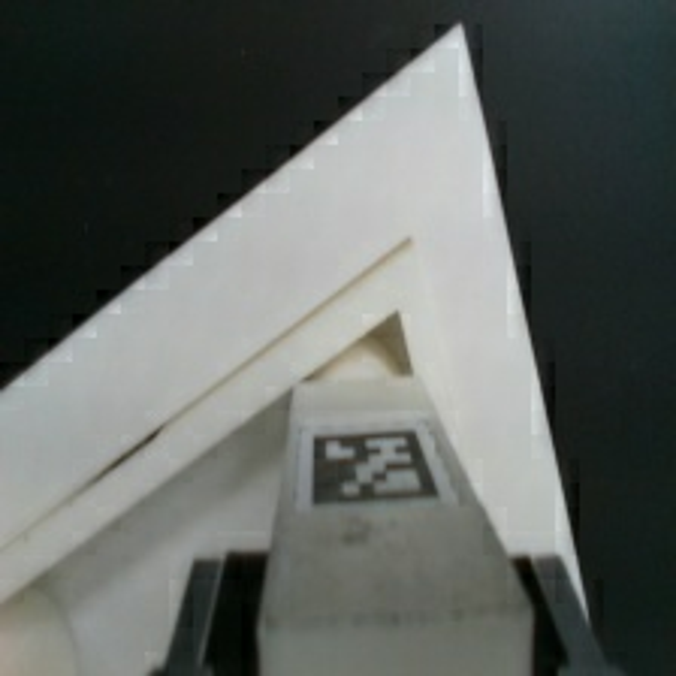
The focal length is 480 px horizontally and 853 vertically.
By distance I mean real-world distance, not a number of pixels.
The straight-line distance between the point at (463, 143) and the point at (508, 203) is 3.6cm.
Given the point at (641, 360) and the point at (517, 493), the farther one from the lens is the point at (641, 360).
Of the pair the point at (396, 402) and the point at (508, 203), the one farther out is the point at (508, 203).
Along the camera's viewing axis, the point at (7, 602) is 13.3cm out.
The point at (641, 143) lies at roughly 13.5cm from the camera.
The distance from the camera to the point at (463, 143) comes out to 10.8cm.
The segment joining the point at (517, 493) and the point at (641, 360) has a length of 5.6cm.
